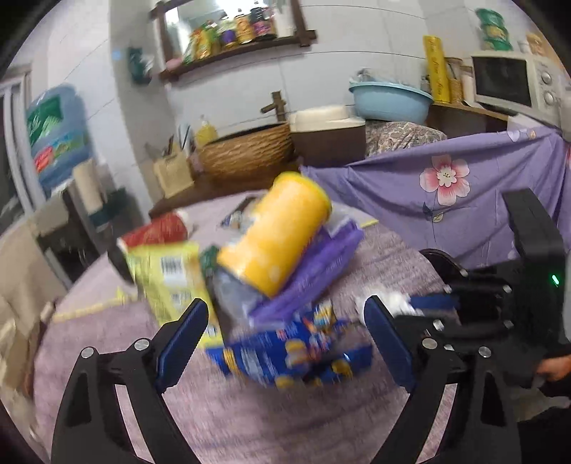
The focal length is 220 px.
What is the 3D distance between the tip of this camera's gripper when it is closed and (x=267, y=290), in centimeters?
4.8

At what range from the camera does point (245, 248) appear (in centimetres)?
17.7

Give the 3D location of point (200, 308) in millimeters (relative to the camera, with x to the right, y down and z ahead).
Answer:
(-44, 35, 101)

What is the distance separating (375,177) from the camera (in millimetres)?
596

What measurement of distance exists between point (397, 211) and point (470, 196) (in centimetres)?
24.4

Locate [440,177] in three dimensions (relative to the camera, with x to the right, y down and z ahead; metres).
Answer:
(0.448, -0.181, 0.505)

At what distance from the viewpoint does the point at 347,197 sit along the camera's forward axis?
640 mm

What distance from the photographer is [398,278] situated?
25.5cm

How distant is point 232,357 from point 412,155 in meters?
0.612

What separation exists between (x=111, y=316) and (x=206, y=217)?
31.6cm

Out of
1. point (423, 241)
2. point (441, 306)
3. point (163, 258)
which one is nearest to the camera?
point (441, 306)

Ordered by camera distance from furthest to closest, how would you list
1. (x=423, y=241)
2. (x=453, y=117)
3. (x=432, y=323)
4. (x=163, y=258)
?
1. (x=453, y=117)
2. (x=423, y=241)
3. (x=163, y=258)
4. (x=432, y=323)

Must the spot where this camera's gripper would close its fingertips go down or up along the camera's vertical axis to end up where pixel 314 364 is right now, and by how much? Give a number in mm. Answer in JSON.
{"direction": "down", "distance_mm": 67}

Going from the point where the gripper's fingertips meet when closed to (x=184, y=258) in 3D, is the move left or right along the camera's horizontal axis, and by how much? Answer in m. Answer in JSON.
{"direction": "left", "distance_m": 0.094}

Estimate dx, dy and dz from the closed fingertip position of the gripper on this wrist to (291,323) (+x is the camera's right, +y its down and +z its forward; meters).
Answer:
(0.005, 0.044, 0.065)

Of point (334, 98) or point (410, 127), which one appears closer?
point (410, 127)

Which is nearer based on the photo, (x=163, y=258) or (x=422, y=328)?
(x=422, y=328)

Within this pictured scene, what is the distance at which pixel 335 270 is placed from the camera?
211 mm

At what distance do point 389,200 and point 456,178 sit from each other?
0.744 ft

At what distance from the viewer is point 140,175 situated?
672 mm

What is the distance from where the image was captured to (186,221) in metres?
0.414

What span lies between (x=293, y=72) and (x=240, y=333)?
1.070 meters

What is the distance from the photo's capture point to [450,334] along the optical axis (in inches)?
4.61

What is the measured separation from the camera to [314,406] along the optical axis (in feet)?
0.497

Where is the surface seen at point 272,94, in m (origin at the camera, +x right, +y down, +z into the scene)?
(-0.059, -0.629, 0.802)

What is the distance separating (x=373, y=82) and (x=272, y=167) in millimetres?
472

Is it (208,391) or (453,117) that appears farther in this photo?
(453,117)
